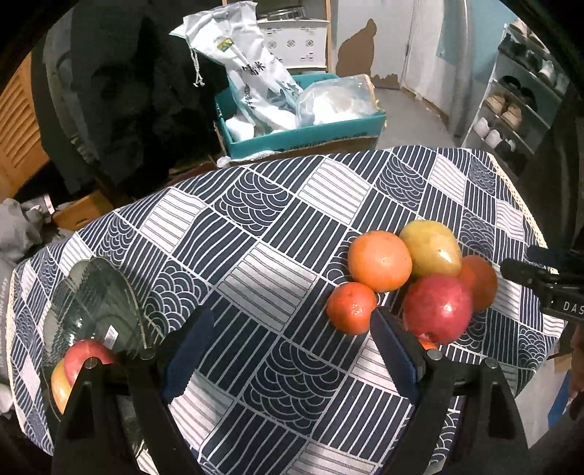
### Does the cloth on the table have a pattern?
Yes, it does

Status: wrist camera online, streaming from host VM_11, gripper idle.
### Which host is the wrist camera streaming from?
VM_11

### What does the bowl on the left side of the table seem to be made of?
Dark, see-through glass

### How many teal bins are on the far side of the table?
One

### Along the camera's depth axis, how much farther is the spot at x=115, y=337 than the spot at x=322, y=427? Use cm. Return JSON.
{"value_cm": 4.3}

